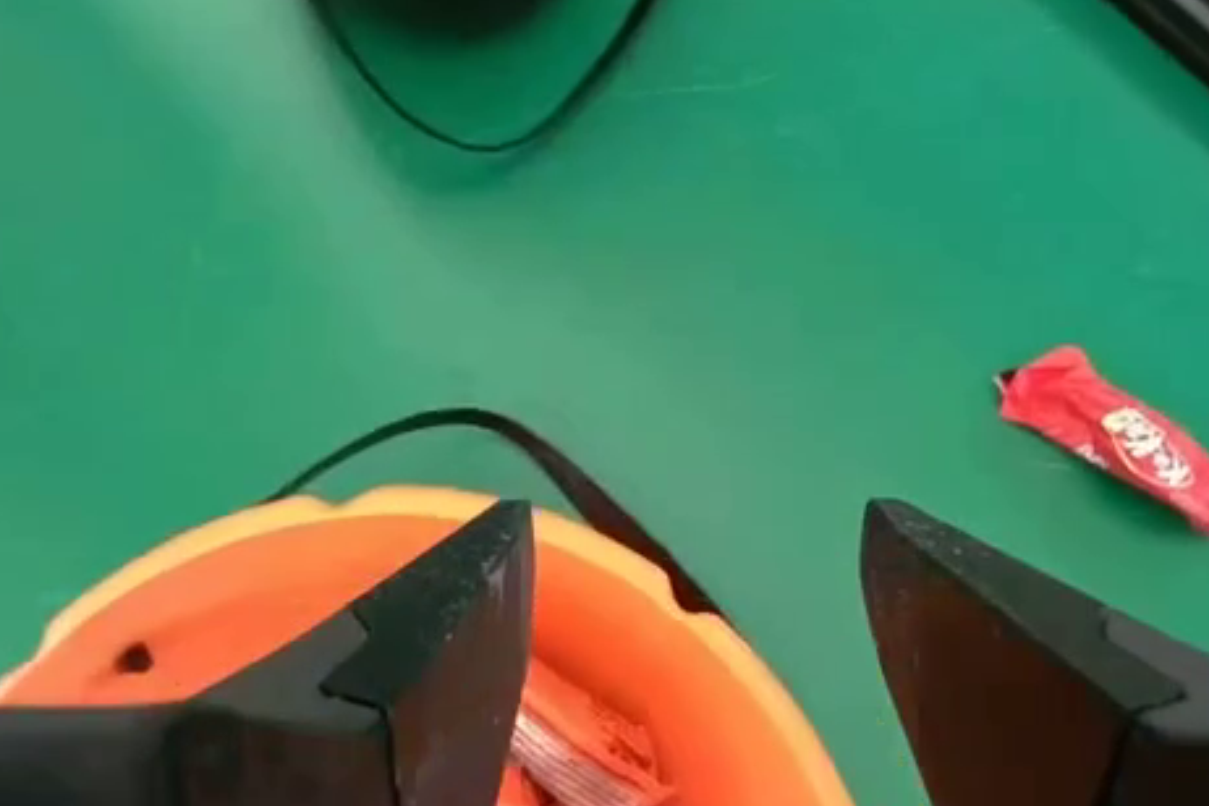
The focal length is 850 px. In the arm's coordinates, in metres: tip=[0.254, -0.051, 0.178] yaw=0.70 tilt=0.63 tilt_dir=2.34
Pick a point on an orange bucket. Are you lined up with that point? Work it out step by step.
Orange bucket: pixel (249, 579)
Where the gripper would land, going straight down: (683, 597)
Offset right in the picture ≈ -0.088 m
Offset up in the picture ≈ -0.002 m
Picture right, in the arm's axes = (cos(yaw), sin(yaw)) = (cos(0.70), sin(0.70)) = (0.765, 0.644)
Picture up, in the arm's axes = (-sin(yaw), cos(yaw)) = (-0.644, 0.765)
Move = offset right × picture right + offset up × picture up = -0.088 × (0.765, 0.644) + (-0.002) × (-0.644, 0.765) = (-0.066, -0.058) m
Target = tip + move = (0.254, -0.051) + (-0.066, -0.058) = (0.188, -0.109) m
Length of the move = √((-0.066)² + (-0.058)²) = 0.088 m
Lined up (within 0.02 m)? 0.088 ≥ 0.02, so no
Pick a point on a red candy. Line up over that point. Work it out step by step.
Red candy: pixel (1063, 401)
Where the gripper would land, going straight down: (683, 597)
Offset right in the picture ≈ 0.131 m
Offset up in the picture ≈ 0.065 m
Picture right, in the arm's axes = (cos(yaw), sin(yaw)) = (cos(0.70), sin(0.70)) = (0.765, 0.644)
Picture up, in the arm's axes = (-sin(yaw), cos(yaw)) = (-0.644, 0.765)
Move = offset right × picture right + offset up × picture up = 0.131 × (0.765, 0.644) + 0.065 × (-0.644, 0.765) = (0.058, 0.134) m
Target = tip + move = (0.254, -0.051) + (0.058, 0.134) = (0.312, 0.083) m
Length of the move = √(0.058² + 0.134²) = 0.146 m
Lined up already (within 0.02 m)? 0.146 ≥ 0.02, so no
